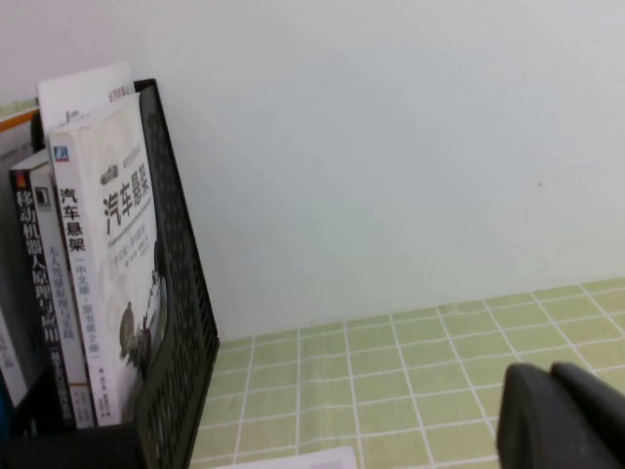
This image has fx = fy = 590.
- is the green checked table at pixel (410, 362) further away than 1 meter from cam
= no
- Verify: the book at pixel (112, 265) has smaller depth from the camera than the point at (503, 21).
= yes
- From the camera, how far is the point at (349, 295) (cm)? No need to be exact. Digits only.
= 59
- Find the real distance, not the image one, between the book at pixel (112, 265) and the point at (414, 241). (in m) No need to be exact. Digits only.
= 0.31
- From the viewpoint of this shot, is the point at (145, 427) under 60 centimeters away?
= yes
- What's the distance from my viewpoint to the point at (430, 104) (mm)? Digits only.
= 519
